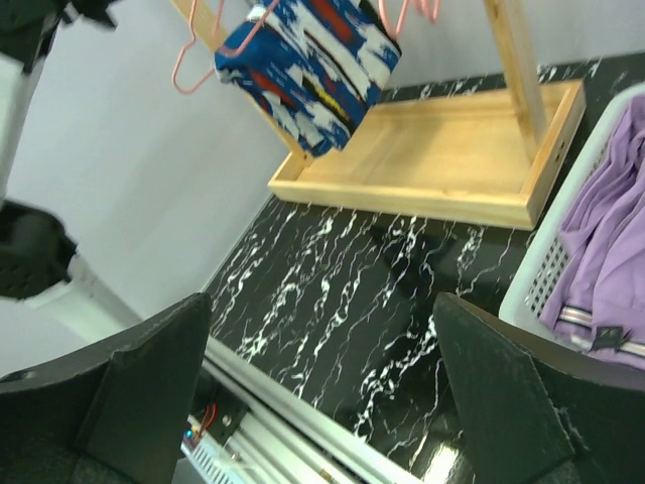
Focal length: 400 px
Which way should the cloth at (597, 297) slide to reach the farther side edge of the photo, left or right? left
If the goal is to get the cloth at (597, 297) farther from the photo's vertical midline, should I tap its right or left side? left
